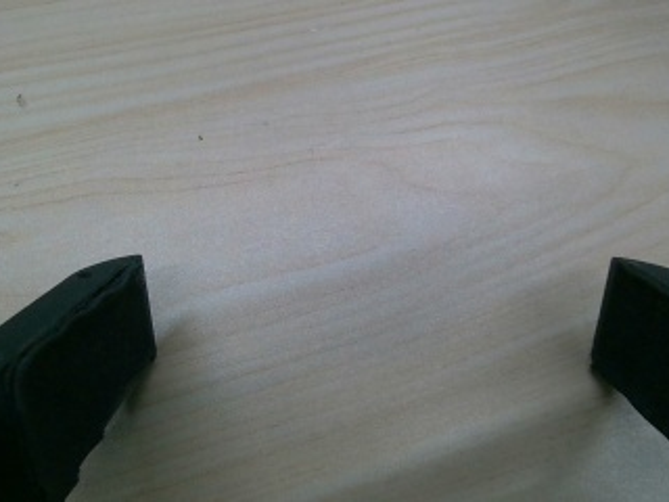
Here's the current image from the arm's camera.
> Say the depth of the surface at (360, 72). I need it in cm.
13.2
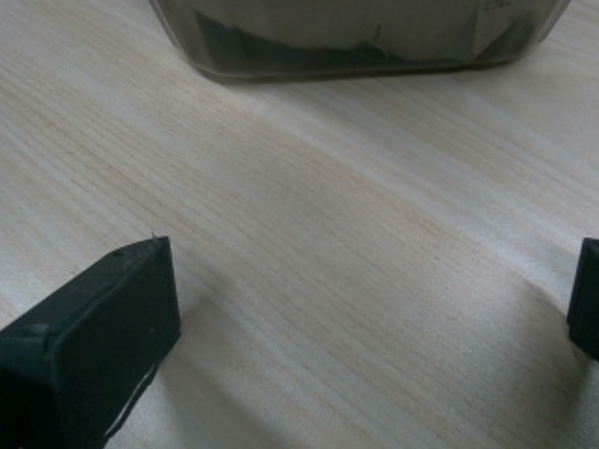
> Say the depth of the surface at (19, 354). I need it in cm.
5.1
